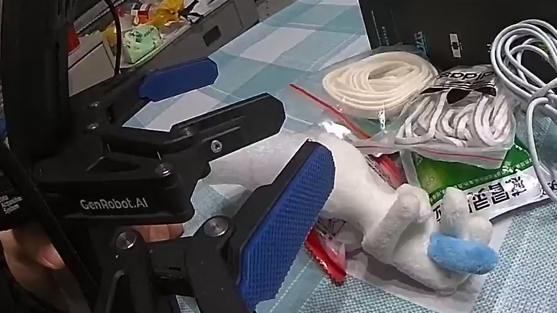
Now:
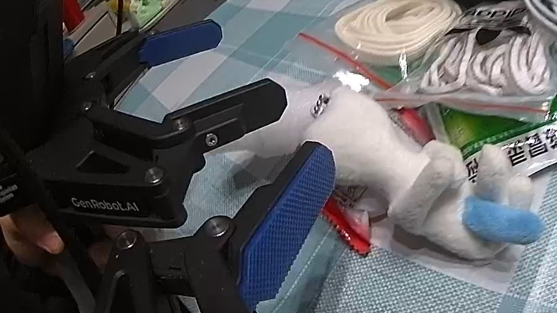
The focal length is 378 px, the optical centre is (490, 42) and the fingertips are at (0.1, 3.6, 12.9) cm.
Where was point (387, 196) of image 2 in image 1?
[362, 229]
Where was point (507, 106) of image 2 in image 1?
[469, 155]
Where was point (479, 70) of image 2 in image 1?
[447, 125]
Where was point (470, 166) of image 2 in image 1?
[438, 209]
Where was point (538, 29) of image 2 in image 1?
[503, 90]
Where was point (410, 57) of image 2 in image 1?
[389, 113]
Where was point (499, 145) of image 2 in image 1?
[464, 191]
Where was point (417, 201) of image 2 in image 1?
[387, 231]
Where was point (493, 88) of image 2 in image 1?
[459, 140]
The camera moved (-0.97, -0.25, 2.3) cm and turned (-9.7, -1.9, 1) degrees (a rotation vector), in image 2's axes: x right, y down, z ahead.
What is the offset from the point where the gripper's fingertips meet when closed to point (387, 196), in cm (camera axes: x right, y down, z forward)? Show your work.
In image 1: (362, 229)
Lens distortion: too large to triangulate
Depth by eye ~ 13.2 cm
Right of the camera ~ -3.9 cm
Down from the camera ~ 5.9 cm
Offset = (right, down, depth) - fingertips = (-3.9, 5.9, 13.2) - (0.1, 3.6, 12.9) = (-4.0, 2.3, 0.3) cm
Would the fingertips close on that exact spot? no
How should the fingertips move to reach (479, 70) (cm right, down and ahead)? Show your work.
In image 1: (447, 125)
Lens distortion: small
Corrected for the turn = (447, 125) rotated by (9.7, 1.9, -1) degrees = (461, 60)
Shift in x = 461 - 479 = -18 px
Pixels from centre = 461 - 490 = -29 px
Depth = (focal length * move right - pixels from centre * move ahead) / shift = (378 * (-0.97) - (-29) * 2.3) / (-18) = (-366.66 - (-66.7)) / (-18) = -299.96 / (-18) = 16.7 cm
Right of the camera = (x - centre x) * depth / focal length = (479 - 490) * 16.7 / 378 = -0.5 cm
Down from the camera = (y - centre y) * depth / focal length = (70 - 42) * 16.7 / 378 = 1.2 cm
Offset = (right, down, depth) - fingertips = (-0.5, 1.2, 16.7) - (0.1, 3.6, 12.9) = (-0.6, -2.4, 3.8) cm
Would the fingertips close on that exact spot? no
